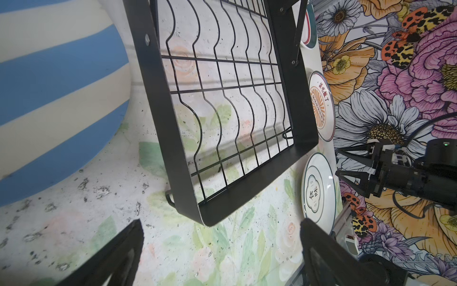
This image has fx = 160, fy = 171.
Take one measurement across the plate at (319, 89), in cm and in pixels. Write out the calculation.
Physical size ≈ 20.3 cm
Edge pixels: (316, 71), (330, 140)
Size in pixels = √((330 − 316)² + (140 − 71)²) = 70 px
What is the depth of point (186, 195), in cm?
13.5
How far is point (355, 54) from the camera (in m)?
0.575
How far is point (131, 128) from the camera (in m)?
0.170
